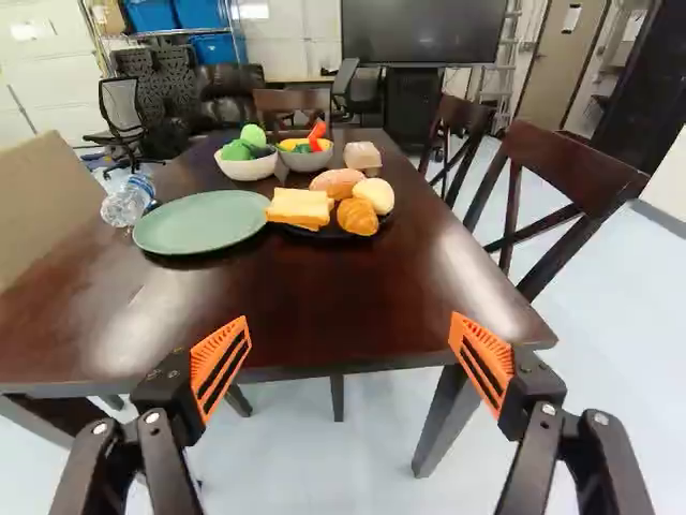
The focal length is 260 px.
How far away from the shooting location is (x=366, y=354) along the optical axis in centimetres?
29.1

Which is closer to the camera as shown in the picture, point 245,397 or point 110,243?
point 110,243

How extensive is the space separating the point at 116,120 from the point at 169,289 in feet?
10.793

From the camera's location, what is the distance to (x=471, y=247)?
451mm

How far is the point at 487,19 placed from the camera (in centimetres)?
233.9

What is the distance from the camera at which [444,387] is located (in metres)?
0.461

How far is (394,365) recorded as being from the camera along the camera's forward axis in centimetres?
29.6

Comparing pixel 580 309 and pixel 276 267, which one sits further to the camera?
pixel 580 309

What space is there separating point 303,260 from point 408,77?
10.386 ft

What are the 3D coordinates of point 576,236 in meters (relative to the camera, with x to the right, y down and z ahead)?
(0.374, -0.054, 0.422)

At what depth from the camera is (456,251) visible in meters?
0.441

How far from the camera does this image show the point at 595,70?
3.871 m

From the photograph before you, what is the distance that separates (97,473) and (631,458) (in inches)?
7.41

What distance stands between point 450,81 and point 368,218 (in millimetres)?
4347

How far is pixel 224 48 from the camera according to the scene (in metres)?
2.691

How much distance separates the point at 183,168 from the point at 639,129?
335.1 centimetres

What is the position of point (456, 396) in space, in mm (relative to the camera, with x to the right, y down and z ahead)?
(175, 217, 433)

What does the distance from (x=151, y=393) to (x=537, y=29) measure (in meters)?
5.583

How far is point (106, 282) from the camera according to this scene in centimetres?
38.6

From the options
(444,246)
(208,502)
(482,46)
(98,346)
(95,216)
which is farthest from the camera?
(482,46)

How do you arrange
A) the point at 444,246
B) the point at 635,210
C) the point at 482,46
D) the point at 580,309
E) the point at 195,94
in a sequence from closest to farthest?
the point at 444,246 < the point at 580,309 < the point at 635,210 < the point at 482,46 < the point at 195,94

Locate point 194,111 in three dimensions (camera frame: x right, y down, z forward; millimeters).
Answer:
(-1697, -1691, 2711)

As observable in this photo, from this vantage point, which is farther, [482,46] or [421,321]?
[482,46]
